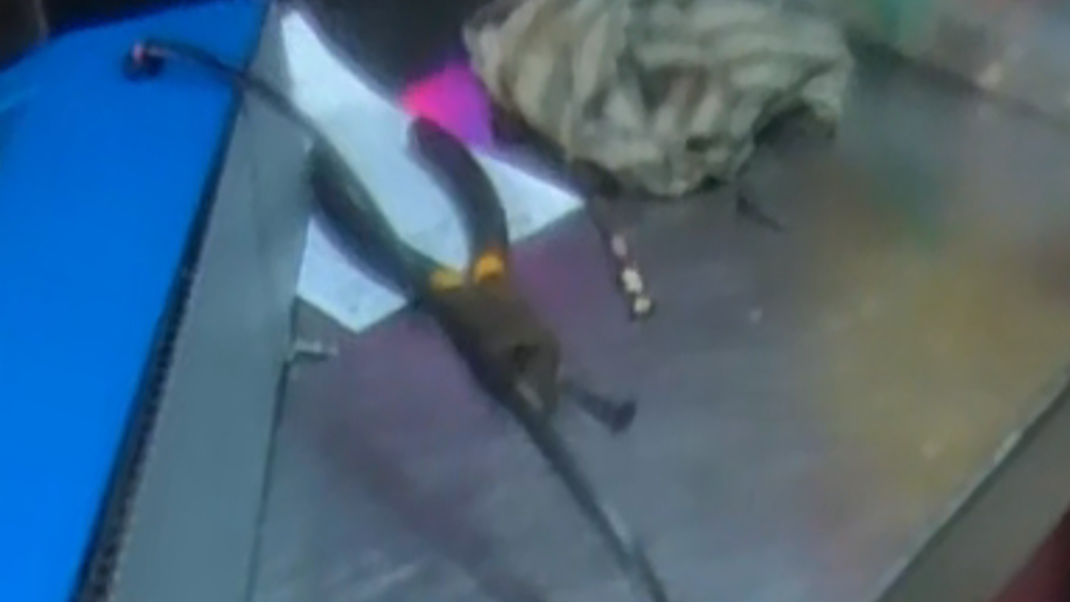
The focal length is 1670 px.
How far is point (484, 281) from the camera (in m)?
0.48
